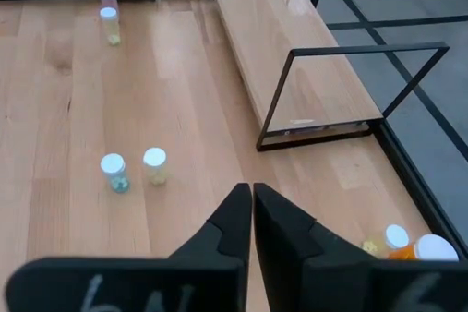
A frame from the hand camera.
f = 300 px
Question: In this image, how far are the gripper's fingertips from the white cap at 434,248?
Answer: 340 millimeters

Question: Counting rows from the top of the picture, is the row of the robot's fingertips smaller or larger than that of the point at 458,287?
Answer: smaller

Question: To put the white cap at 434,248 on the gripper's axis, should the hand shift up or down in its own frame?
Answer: down

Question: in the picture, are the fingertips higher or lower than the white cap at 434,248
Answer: higher

